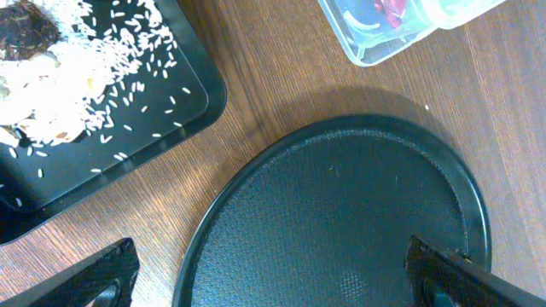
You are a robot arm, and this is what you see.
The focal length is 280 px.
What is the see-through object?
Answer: It is a clear plastic container, only partly in view.
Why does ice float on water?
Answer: Ice is less dense than liquid water.
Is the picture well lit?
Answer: Yes, the scene is bright enough to see the objects clearly.
Which has the larger depth value, the point @ (77, 59) or the spot at (470, 165)?
Answer: The spot at (470, 165)
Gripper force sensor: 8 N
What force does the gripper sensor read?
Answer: 8 N
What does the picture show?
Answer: A wooden surface holds a dark rounded tray, a black tray with white bits in it and part of a clear container, with dark gripper tips at the bottom edge.
If you measured from the camera, would the round black tray @ (342, 212) or the black box @ (184, 101) be closer?
Answer: The black box
